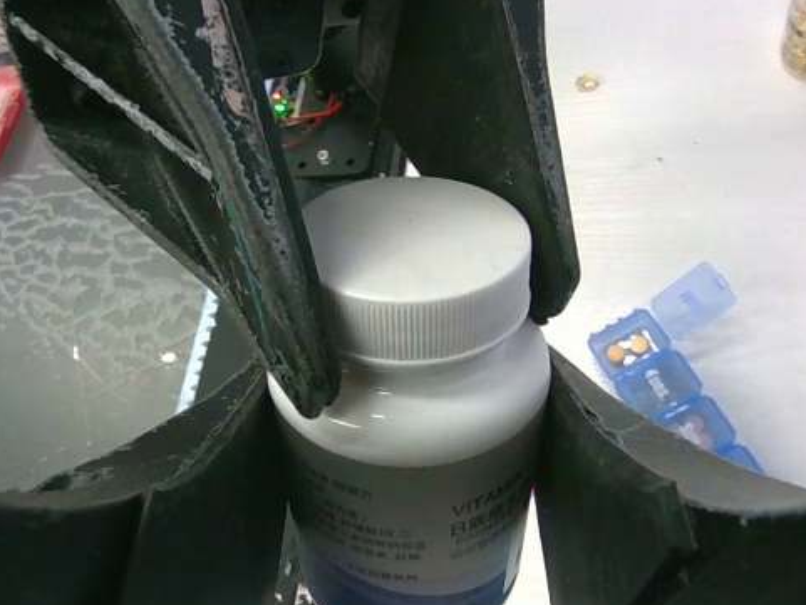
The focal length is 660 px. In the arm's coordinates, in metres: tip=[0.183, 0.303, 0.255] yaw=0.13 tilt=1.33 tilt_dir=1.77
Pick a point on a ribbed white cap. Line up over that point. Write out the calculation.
Ribbed white cap: pixel (424, 257)
Spot straight below the gripper: (414, 354)
Gap right in the image ≈ 0.018 m
Gap up in the image ≈ -0.005 m, after correcting for the viewing angle (in raw pixels, the point is above the landing spot)
Image right, in the arm's axes = (cos(yaw), sin(yaw)) = (cos(0.13), sin(0.13)) = (0.992, 0.130)
Image up, in the arm's axes = (-sin(yaw), cos(yaw)) = (-0.130, 0.992)
Move = gap right × image right + gap up × image up = 0.018 × (0.992, 0.130) + (-0.005) × (-0.130, 0.992) = (0.019, -0.003) m
Goal = tip + move = (0.183, 0.303) + (0.019, -0.003) = (0.202, 0.300) m
Distance to move = √(0.019² + (-0.003)²) = 0.019 m
Lined up before the move (within 0.02 m)? 0.019 < 0.02, so yes
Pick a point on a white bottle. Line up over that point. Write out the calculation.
White bottle: pixel (413, 471)
Spot straight below the gripper: (414, 354)
Gap right in the image ≈ 0.013 m
Gap up in the image ≈ -0.033 m
Image right, in the arm's axes = (cos(yaw), sin(yaw)) = (cos(0.13), sin(0.13)) = (0.992, 0.130)
Image up, in the arm's axes = (-sin(yaw), cos(yaw)) = (-0.130, 0.992)
Move = gap right × image right + gap up × image up = 0.013 × (0.992, 0.130) + (-0.033) × (-0.130, 0.992) = (0.017, -0.031) m
Goal = tip + move = (0.183, 0.303) + (0.017, -0.031) = (0.200, 0.272) m
Distance to move = √(0.017² + (-0.031)²) = 0.035 m
Lined up before the move (within 0.02 m)? 0.035 ≥ 0.02, so no
